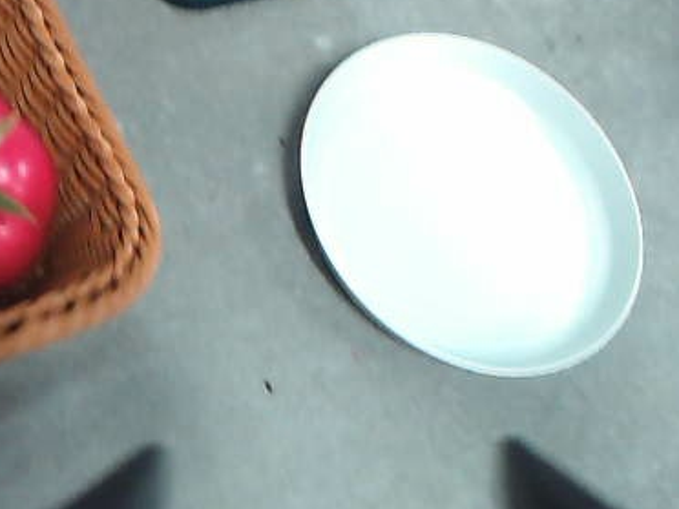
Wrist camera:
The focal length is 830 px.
Prompt: I'd like the distance from the camera to the spot at pixel [181, 145]. (Unit: mm) Tell me briefly.
Response: Looks like 386 mm.

Prompt: How far back from the spot at pixel [216, 132] is the spot at pixel [668, 66] along the optical axis? (Unit: mm) Answer in a sentence.
Response: It's 136 mm farther away.

Prompt: What distance is the spot at pixel [265, 70] from the camera at? (Unit: mm) Answer in a sentence.
Response: Its depth is about 421 mm.

Prompt: At what distance from the camera does the spot at pixel [453, 110] appear? (Unit: mm) Tell me briefly.
Response: Roughly 447 mm from the viewpoint.

Prompt: what is distance of the spot at pixel [73, 24] to the camera
(Unit: mm) Tell me briefly.
Response: About 394 mm.

Prompt: Are the camera and the spot at pixel [563, 263] more than 570 mm apart?
Response: No

